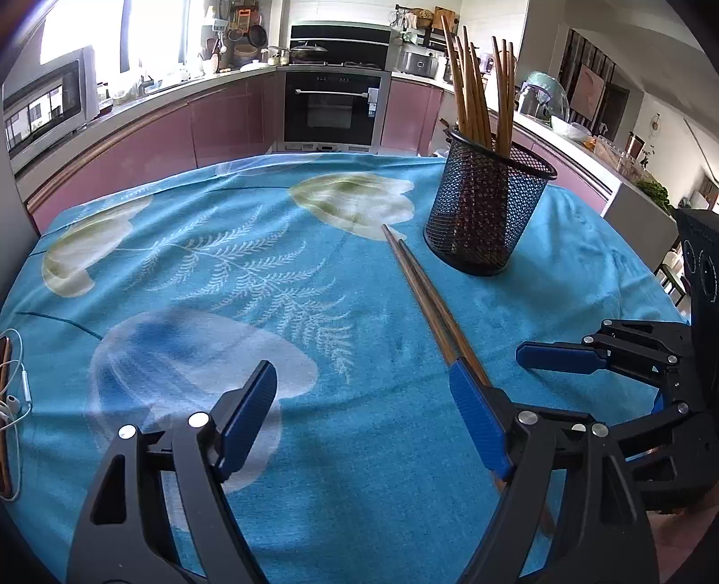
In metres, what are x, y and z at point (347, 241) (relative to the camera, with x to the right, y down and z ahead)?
(-0.012, -0.038, 0.215)

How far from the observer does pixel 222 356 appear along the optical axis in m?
0.136

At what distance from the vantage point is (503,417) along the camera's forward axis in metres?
0.073

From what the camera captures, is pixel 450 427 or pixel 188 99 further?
pixel 188 99

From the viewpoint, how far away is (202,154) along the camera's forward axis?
900 mm

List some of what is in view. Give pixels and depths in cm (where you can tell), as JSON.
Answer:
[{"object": "blue flowered tablecloth", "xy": [225, 270], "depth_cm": 17.9}, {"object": "black mesh holder", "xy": [485, 211]}, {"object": "oven", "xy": [333, 108], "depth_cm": 190.4}]

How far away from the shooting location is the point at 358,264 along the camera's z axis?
7.84 inches

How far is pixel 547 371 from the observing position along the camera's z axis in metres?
0.152

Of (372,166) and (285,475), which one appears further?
(372,166)

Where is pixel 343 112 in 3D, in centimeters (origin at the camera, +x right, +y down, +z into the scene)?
(-16.1, -145.1, 193.6)

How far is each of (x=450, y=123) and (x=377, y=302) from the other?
1919mm

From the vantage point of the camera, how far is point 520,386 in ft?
0.473

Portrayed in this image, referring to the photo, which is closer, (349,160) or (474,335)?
(474,335)

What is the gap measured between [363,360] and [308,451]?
58 mm

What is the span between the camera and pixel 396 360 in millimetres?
150

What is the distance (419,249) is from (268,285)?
12.0 cm

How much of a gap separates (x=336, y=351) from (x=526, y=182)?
0.525ft

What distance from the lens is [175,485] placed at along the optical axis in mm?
82
